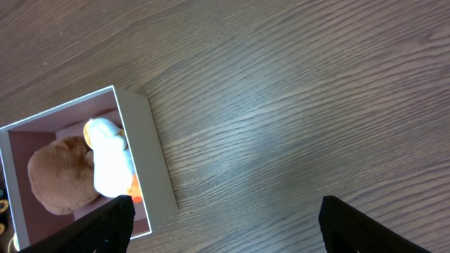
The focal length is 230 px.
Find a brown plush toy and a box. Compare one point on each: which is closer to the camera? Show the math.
Brown plush toy: at (61, 161), depth: about 31.7 cm
Box: at (24, 136), depth: about 35.0 cm
Compare the depths: 31.7 < 35.0
Closer: brown plush toy
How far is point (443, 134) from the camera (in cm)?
30.7
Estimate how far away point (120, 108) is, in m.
0.292
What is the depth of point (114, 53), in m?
0.400
